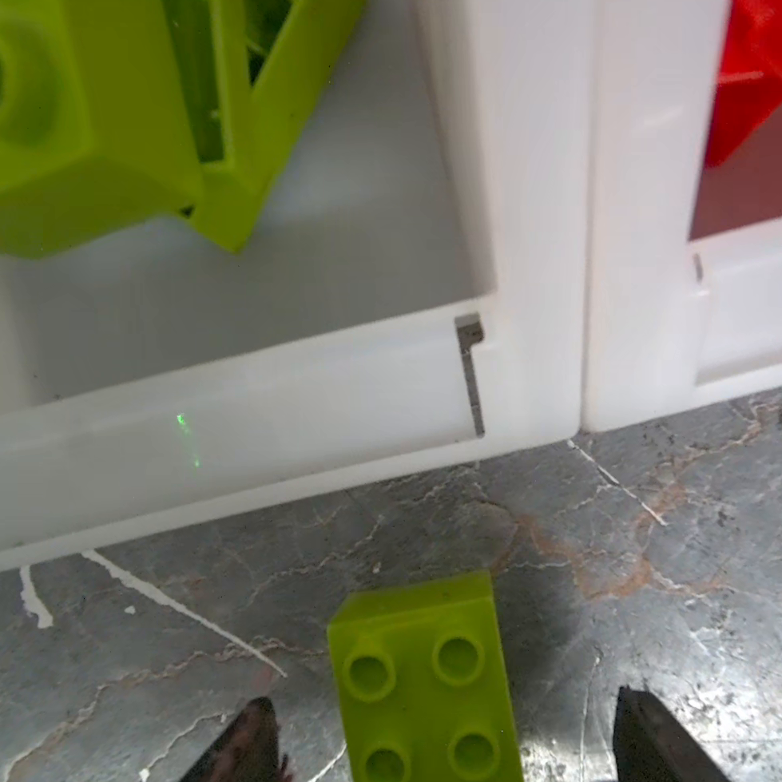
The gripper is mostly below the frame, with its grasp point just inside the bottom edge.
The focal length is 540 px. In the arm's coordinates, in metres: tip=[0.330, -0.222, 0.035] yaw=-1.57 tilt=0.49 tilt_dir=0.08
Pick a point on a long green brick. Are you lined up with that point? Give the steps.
Long green brick: at (437, 765)
Spot straight below the gripper: (447, 735)
Gap right in the image: about -0.002 m
Gap up in the image: about -0.005 m
Image right, in the arm's axes = (cos(yaw), sin(yaw)) = (cos(-1.57), sin(-1.57)) = (0.001, -1.000)
Image up, in the arm's axes = (-sin(yaw), cos(yaw)) = (1.000, 0.001)
Move = gap right * image right + gap up * image up = -0.002 * (0.001, -1.000) + (-0.005) * (1.000, 0.001) = (-0.005, 0.002) m
Target = tip + move = (0.330, -0.222) + (-0.005, 0.002) = (0.325, -0.220) m
Distance to move = sqrt((-0.005)^2 + 0.002^2) = 0.005 m
Lined up (within 0.02 m)? 0.005 < 0.02, so yes
